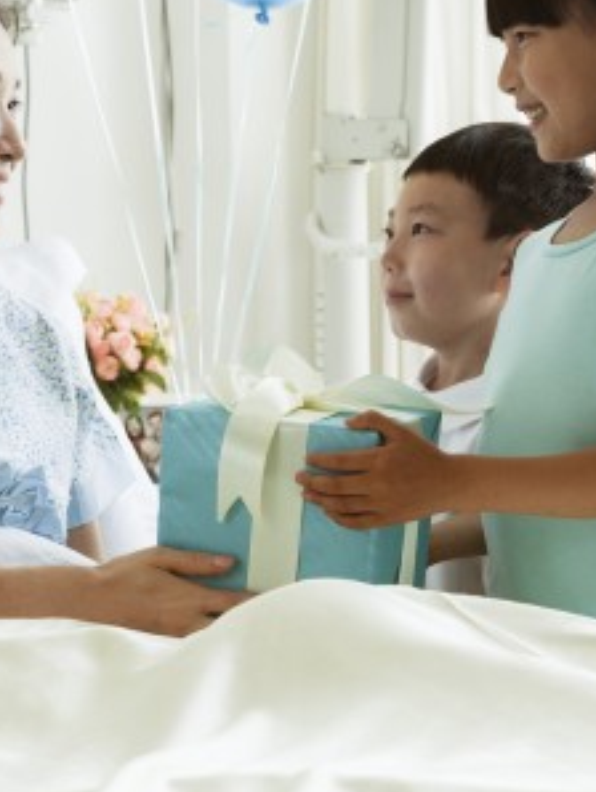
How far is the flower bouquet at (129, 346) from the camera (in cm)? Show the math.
Opposite edges: (118, 295), (136, 410)
Physical size ≈ 17.9 cm
Apparent size = sqrt((136 - 118)^2 + (410 - 295)^2) = 116 px
Focal length ≈ 1810 px
Distance = focal length * physical size / apparent size = 1810 * 17.9 / 116 = 279.3 cm
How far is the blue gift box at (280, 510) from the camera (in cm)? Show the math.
Opposite edges: (158, 522), (428, 522)
Physical size ≈ 23.6 cm
Apparent size = 428 - 158 = 270 px
Distance = focal length * physical size / apparent size = 1810 * 23.6 / 270 = 158.2 cm
